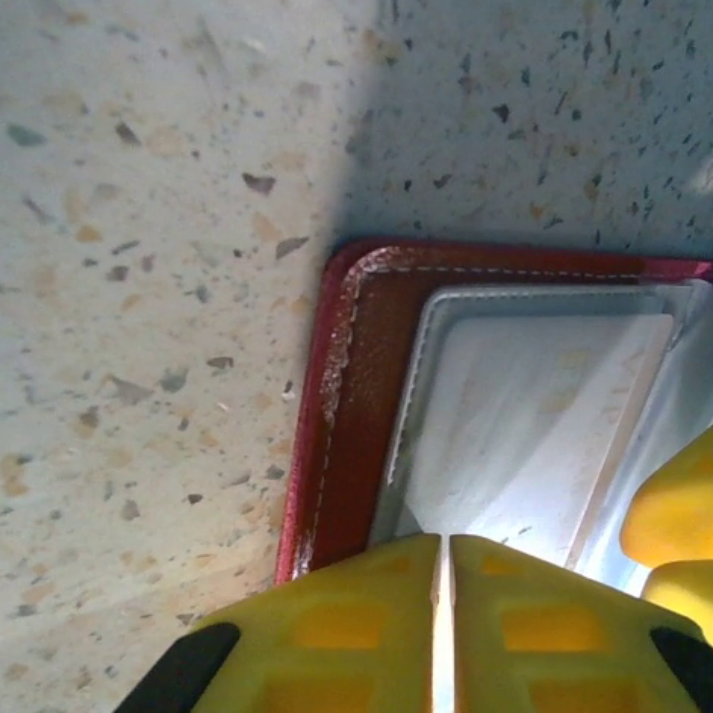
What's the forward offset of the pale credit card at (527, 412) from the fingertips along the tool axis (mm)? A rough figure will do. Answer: 12
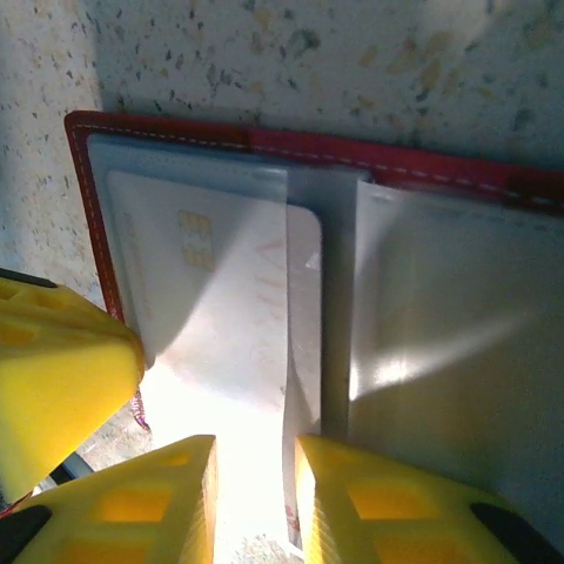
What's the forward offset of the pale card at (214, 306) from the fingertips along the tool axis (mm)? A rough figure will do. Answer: 15
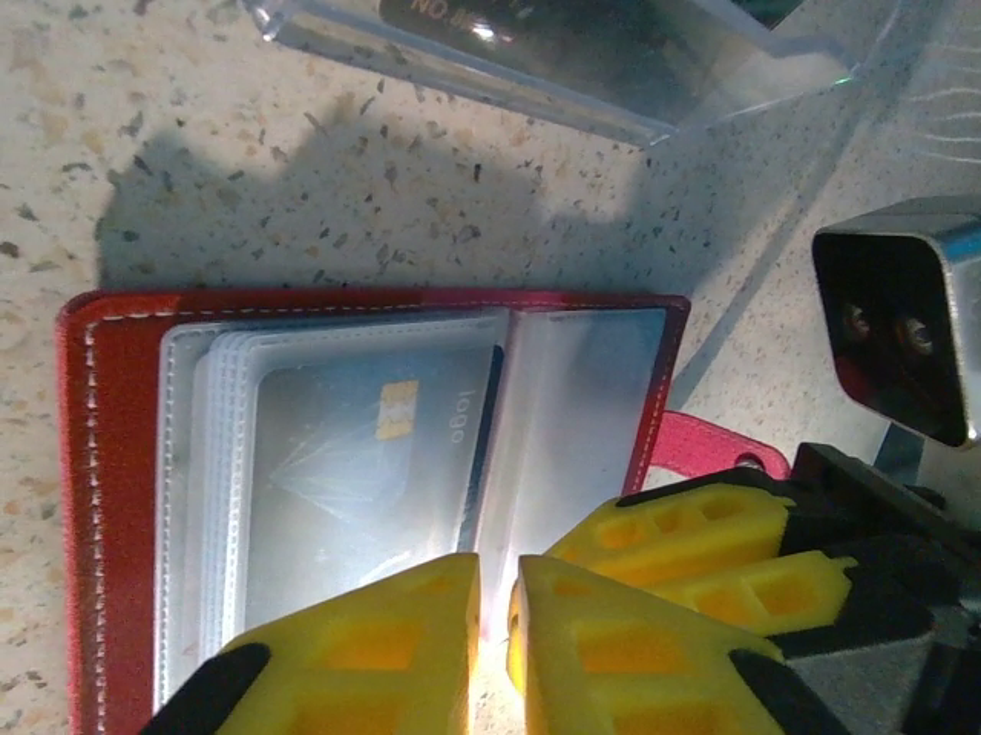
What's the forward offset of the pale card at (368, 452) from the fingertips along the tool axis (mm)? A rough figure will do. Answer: 19
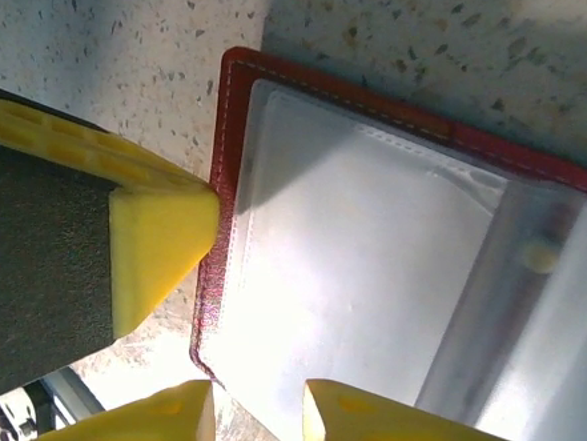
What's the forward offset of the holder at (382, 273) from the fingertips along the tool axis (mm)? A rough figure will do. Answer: 27
